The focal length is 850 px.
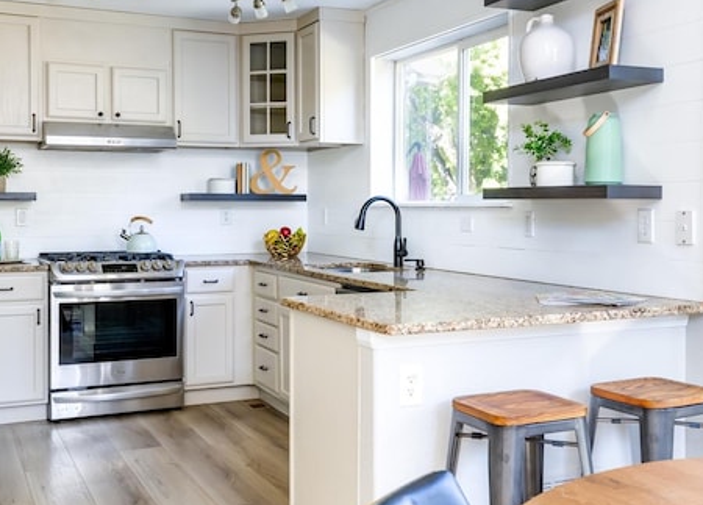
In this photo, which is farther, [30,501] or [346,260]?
[346,260]

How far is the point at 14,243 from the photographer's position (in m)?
5.18

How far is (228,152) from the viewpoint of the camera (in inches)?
228

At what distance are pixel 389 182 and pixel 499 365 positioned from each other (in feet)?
8.51

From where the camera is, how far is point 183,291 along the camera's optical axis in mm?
5039

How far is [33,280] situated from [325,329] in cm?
261

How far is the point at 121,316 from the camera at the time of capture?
491 centimetres

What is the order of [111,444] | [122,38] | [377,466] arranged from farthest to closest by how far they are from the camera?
[122,38], [111,444], [377,466]

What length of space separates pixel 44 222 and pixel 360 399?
11.5 feet

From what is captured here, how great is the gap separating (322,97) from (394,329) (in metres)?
2.96

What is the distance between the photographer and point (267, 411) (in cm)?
497

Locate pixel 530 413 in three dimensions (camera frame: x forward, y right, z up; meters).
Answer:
(2.20, 0.47, -0.42)

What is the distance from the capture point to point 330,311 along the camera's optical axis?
2584 millimetres

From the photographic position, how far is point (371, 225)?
510 cm

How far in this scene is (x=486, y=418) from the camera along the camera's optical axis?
87.1 inches

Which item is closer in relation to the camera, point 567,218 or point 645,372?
point 645,372

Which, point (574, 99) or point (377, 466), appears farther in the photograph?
point (574, 99)

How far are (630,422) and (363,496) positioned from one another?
3.06ft

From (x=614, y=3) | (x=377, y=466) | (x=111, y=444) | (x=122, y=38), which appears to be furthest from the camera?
(x=122, y=38)

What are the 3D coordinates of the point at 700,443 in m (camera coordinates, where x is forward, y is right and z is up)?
(2.77, 1.16, -0.63)

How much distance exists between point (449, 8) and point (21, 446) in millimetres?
3033

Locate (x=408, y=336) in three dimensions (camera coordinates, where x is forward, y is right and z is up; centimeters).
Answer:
(243, 16, -24)

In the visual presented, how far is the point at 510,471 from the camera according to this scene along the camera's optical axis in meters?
2.15
